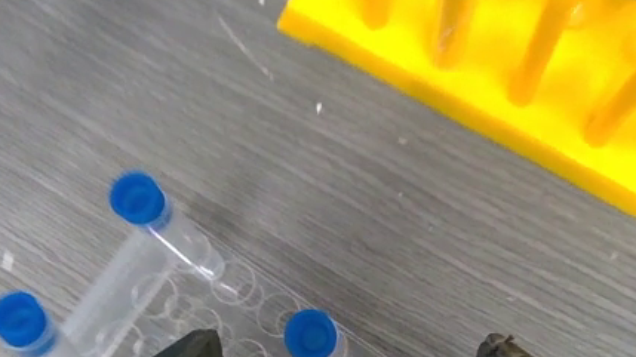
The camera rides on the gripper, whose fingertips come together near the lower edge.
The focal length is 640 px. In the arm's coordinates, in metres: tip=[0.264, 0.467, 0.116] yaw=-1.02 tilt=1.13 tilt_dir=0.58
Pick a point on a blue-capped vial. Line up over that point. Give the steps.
Blue-capped vial: pixel (313, 335)
Going straight down, the gripper lands at: (343, 349)
Gap right in the picture ≈ -0.007 m
Gap up in the picture ≈ 0.003 m
Picture right, in the arm's axes = (cos(yaw), sin(yaw)) = (cos(-1.02), sin(-1.02)) = (0.523, -0.852)
Picture up, in the arm's axes = (-sin(yaw), cos(yaw)) = (0.852, 0.523)
Move = gap right * picture right + gap up * picture up = -0.007 * (0.523, -0.852) + 0.003 * (0.852, 0.523) = (-0.001, 0.008) m
New position = tip + move = (0.264, 0.467) + (-0.001, 0.008) = (0.263, 0.475) m
Length of the move = sqrt((-0.001)^2 + 0.008^2) = 0.008 m
Lined up before moving (within 0.02 m)? 0.008 < 0.02, so yes
